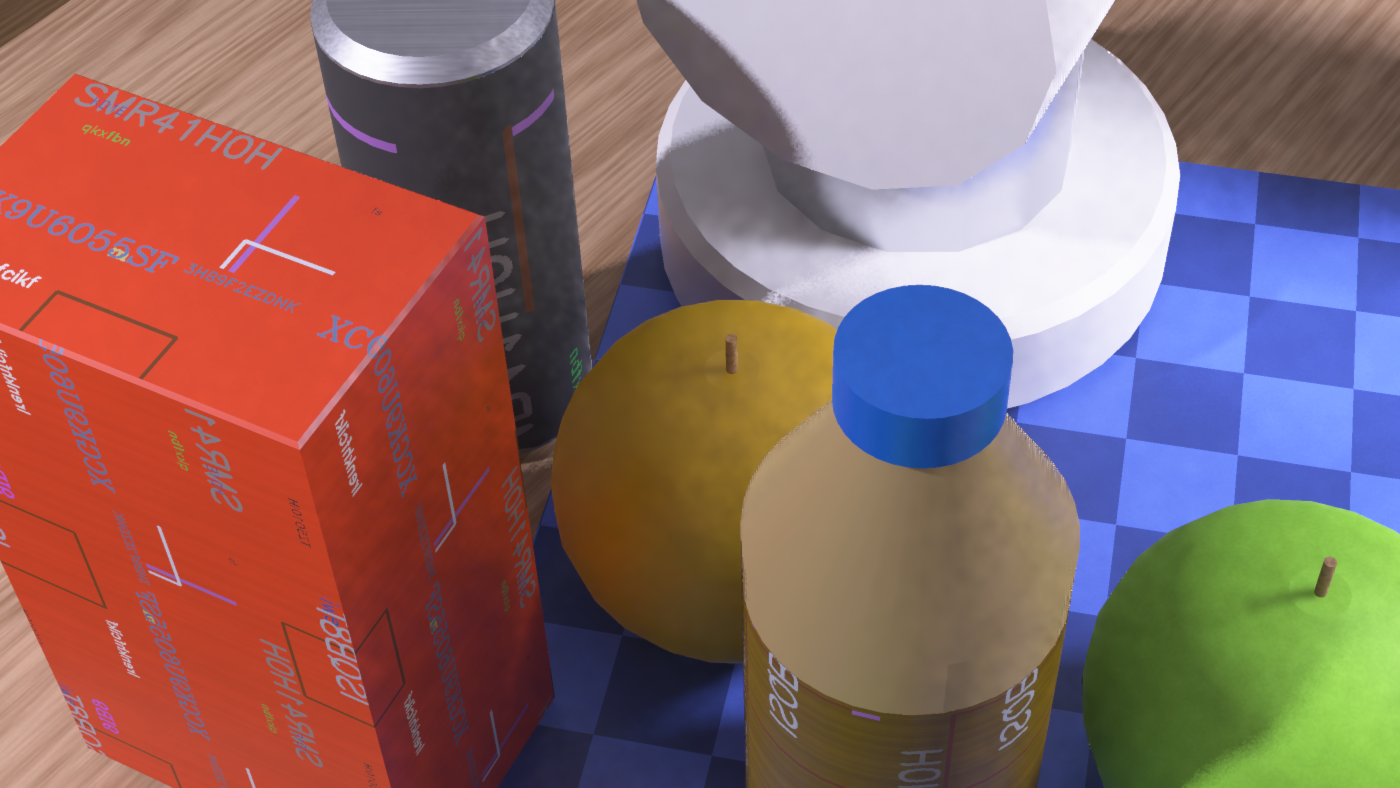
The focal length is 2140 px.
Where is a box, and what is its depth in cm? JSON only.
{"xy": [259, 458], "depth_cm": 35.6}
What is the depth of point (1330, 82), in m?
0.634
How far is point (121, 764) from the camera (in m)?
0.494
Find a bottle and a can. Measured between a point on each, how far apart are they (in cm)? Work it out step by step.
Bottle: at (906, 565), depth ≈ 36.8 cm
Can: at (477, 150), depth ≈ 46.5 cm
Offset across the image ≈ 11.7 cm
Depth offset = 46.5 - 36.8 = 9.7 cm
Distance = sqrt(offset across the image^2 + depth offset^2) = sqrt(11.7^2 + 9.7^2) = 15.2 cm
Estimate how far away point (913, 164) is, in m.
0.492
